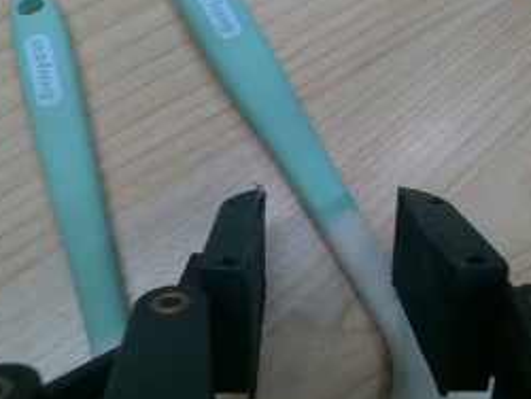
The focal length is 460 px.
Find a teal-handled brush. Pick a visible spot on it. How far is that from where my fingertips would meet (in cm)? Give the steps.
Where the fingertips would meet: at (322, 232), depth ≈ 11.4 cm
Teal-handled brush: at (43, 47), depth ≈ 12.9 cm
Ahead = object depth - fingertip depth = 12.9 - 11.4 = 1.5 cm
Right of the fingertips ≈ -7.7 cm
Down from the fingertips ≈ -5.1 cm
Straight-line distance = sqrt(ahead^2 + right^2 + down^2) = sqrt(1.5^2 + (-7.7)^2 + (-5.1)^2) = 9.4 cm
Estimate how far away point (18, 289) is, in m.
0.11
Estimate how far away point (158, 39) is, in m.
0.14
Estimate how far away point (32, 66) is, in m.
0.13
